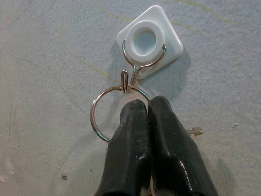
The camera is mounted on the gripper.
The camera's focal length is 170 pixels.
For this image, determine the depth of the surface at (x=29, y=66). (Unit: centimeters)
19.9 centimeters.
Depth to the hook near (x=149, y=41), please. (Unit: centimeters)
Maybe 11.9 centimeters.
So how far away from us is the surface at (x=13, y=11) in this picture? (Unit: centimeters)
The depth is 20.5 centimeters.
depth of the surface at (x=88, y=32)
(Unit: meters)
The camera is 0.153 meters from the surface at (x=88, y=32).
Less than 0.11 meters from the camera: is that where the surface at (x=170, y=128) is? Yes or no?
Yes
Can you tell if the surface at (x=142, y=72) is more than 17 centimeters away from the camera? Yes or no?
No
